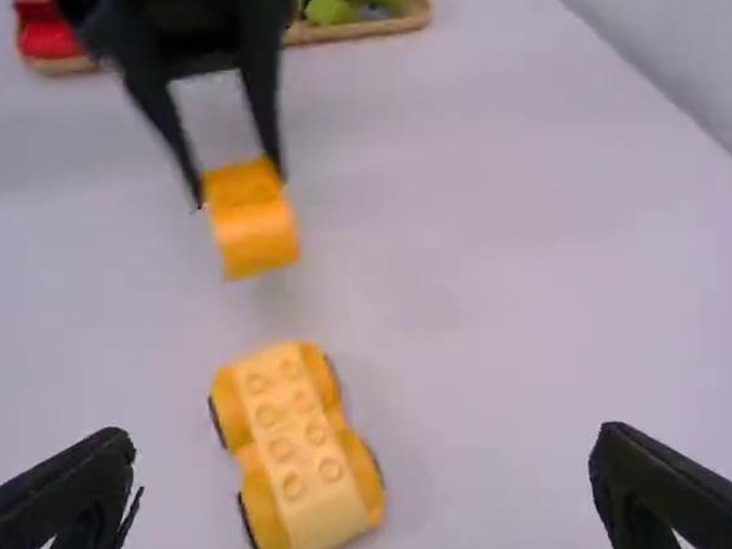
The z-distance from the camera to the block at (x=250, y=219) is 194 millimeters.
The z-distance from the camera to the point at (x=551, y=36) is 496 millimeters.
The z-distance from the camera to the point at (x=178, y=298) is 285 millimeters.
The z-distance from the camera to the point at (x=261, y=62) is 199 millimeters.
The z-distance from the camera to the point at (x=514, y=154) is 382 millimeters.
